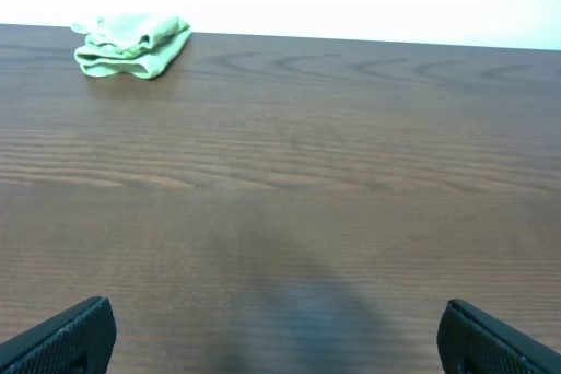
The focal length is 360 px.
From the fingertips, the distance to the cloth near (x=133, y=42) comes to 43.1 centimetres.
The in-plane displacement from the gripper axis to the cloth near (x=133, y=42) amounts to 17.0 centimetres left and 4.7 centimetres up.
